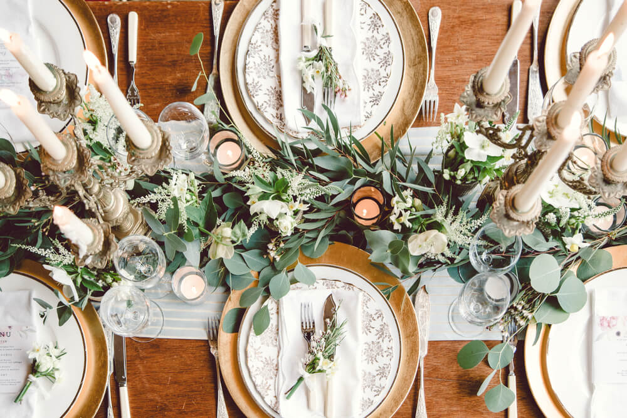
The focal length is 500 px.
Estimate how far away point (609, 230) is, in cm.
78.7
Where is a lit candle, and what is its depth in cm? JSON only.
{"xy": [547, 166], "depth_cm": 52.0}
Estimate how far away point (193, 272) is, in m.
0.828
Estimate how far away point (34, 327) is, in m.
0.816
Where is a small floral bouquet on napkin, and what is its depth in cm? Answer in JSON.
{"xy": [321, 353], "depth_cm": 77.7}
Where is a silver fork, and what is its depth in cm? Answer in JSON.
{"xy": [431, 85], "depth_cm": 86.2}
